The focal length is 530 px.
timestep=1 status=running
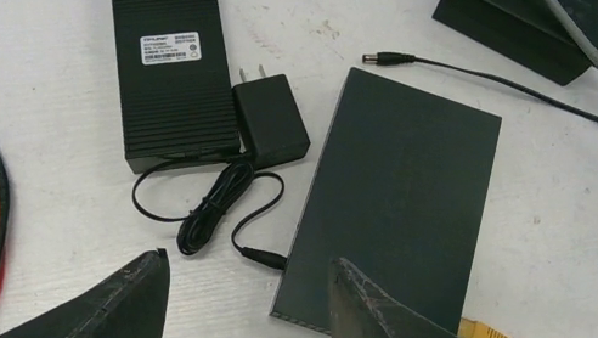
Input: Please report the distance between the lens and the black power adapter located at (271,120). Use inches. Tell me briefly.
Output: Depth: 12.4 inches.
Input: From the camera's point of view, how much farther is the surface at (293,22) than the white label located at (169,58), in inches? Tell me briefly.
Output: The surface at (293,22) is 2.0 inches farther back.
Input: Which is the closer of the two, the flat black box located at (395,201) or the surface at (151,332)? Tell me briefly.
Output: The closer one is the surface at (151,332).
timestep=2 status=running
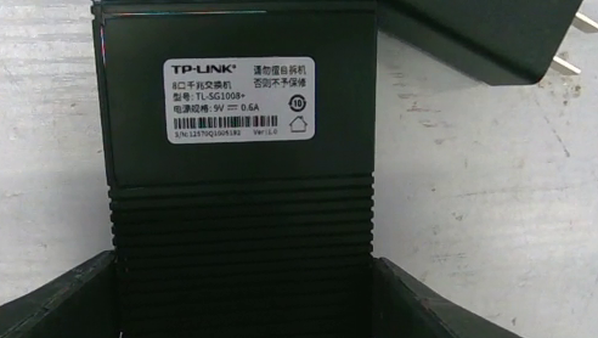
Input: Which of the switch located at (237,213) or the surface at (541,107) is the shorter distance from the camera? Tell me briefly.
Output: I'd say the switch located at (237,213).
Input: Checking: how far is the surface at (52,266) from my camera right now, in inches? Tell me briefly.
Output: The camera is 5.9 inches from the surface at (52,266).
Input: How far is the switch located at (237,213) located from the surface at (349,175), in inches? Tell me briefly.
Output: It comes to 1.1 inches.
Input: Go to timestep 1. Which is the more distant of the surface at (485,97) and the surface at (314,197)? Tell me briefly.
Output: I think the surface at (485,97).
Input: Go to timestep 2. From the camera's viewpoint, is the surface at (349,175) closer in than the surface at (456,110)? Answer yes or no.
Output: Yes.
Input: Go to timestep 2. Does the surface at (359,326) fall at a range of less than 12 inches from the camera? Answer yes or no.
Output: Yes.
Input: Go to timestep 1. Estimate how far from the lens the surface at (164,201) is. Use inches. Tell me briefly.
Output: About 12.4 inches from the camera.
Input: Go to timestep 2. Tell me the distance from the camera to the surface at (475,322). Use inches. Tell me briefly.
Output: The surface at (475,322) sits about 3.8 inches away.
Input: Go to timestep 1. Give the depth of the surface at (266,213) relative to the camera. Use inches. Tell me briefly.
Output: I'd say 12.6 inches.
